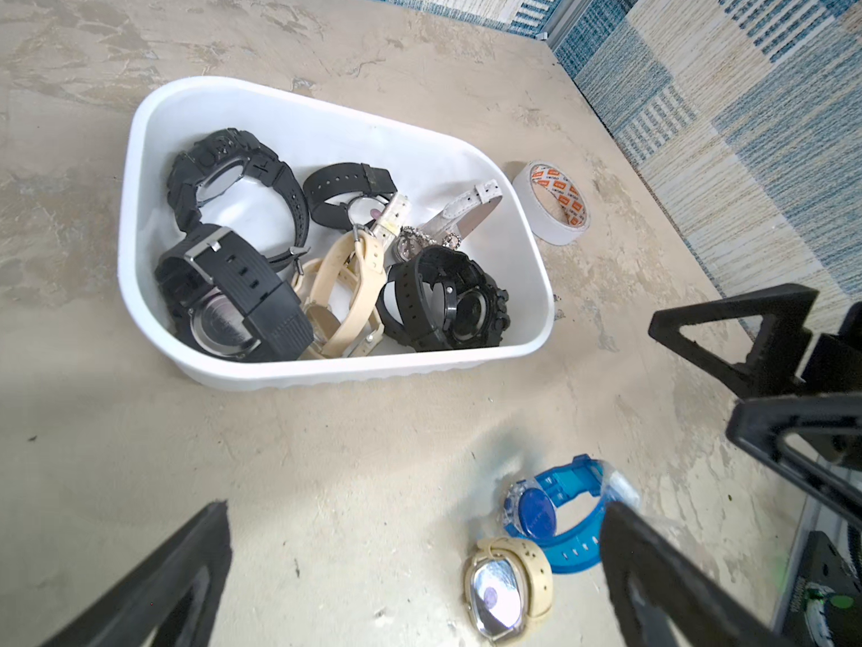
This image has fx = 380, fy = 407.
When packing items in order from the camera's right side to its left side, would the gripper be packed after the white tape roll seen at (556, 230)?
yes

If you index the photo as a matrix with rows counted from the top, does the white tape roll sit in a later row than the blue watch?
no

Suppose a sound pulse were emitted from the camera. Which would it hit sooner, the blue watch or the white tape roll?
the blue watch

